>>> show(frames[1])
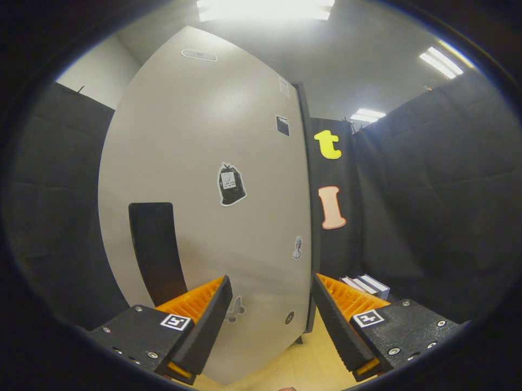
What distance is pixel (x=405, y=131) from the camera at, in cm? 72.7 centimetres.
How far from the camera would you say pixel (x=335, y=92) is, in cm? 207.5 centimetres.
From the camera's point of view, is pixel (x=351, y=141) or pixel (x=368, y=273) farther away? Pixel (x=351, y=141).
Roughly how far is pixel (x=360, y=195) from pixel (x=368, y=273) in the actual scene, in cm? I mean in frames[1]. 62.9 centimetres.
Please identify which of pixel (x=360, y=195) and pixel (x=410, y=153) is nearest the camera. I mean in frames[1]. Pixel (x=410, y=153).
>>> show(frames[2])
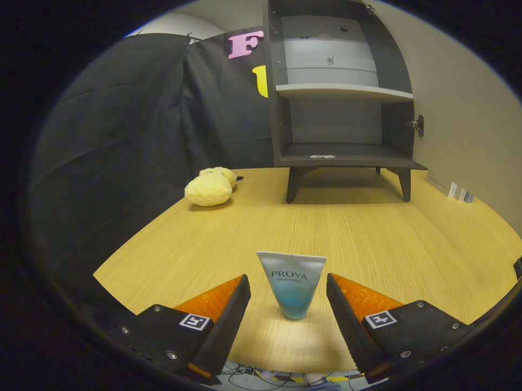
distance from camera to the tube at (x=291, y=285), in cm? 12.5 centimetres.
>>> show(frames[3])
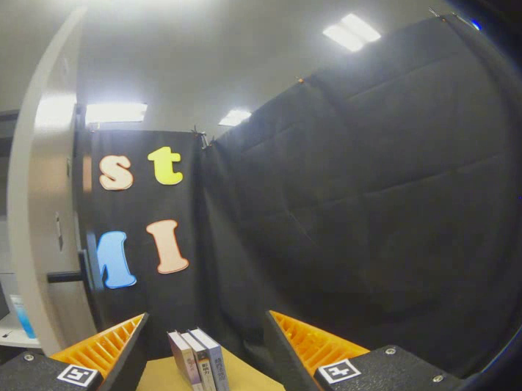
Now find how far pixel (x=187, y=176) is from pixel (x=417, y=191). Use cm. 122.7 centimetres.
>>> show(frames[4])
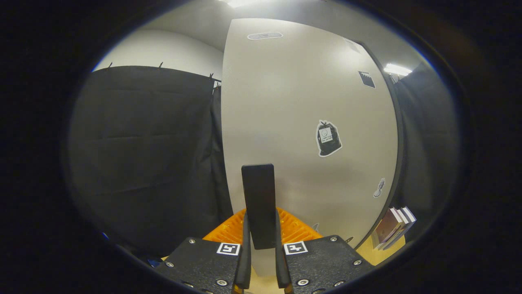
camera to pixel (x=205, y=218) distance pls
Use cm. 98.9 centimetres.
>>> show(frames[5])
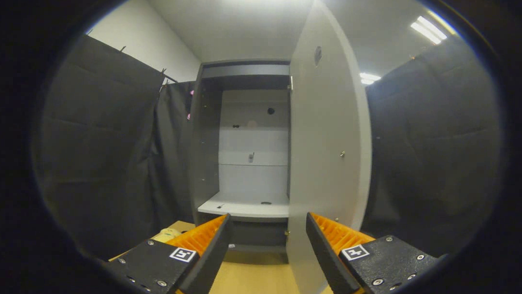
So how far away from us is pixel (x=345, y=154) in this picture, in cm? 15.5 centimetres.
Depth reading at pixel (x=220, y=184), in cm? 76.2 centimetres.
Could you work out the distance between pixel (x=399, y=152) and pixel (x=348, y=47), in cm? 98.6 centimetres.
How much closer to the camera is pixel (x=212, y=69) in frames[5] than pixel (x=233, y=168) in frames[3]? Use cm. 75.6 centimetres.
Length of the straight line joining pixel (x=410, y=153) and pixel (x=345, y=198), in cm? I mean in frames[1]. 57.5 centimetres.
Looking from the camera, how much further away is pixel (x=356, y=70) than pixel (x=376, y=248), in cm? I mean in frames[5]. 7.4 centimetres.
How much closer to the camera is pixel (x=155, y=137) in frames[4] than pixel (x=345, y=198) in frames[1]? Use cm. 39.2 centimetres.
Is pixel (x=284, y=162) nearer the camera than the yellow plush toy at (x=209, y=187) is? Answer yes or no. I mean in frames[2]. Yes.
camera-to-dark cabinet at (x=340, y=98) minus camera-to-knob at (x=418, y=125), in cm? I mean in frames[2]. 16.4 centimetres.
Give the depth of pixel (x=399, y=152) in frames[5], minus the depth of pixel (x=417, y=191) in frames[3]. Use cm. 11.1 centimetres.
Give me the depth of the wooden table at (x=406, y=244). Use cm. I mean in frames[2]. 22.5 centimetres.
